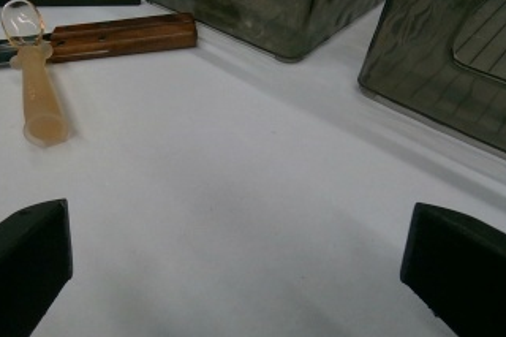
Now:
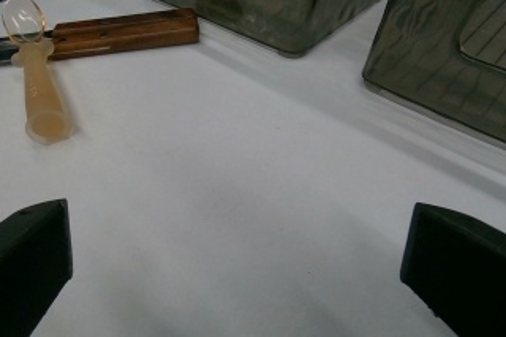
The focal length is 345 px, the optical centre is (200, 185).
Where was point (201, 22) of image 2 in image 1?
[200, 27]
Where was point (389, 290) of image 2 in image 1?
[386, 292]
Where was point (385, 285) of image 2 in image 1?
[381, 288]
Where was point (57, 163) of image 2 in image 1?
[55, 166]
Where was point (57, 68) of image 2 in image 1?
[56, 71]
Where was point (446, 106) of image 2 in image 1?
[440, 113]
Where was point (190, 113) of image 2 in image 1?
[187, 117]
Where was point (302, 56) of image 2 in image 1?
[299, 61]
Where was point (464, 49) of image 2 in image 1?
[457, 57]
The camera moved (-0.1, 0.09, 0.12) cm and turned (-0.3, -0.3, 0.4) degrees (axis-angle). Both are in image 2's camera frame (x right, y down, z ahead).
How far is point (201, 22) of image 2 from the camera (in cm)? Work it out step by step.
Match in image 1: (200, 27)
Lens distortion: small
Corrected for the turn = (200, 27) rotated by (0.3, 0.3, -0.4) degrees = (201, 25)
Shift in y = 25 - 22 = 3 px, too small to triangulate
Depth by eye: about 24.3 cm
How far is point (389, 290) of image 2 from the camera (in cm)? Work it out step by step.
Match in image 1: (386, 292)
Lens distortion: small
Corrected for the turn = (386, 292) rotated by (0.3, 0.3, -0.4) degrees = (389, 289)
Shift in y = 289 - 290 = -1 px, too small to triangulate
Depth by eye: about 12.1 cm
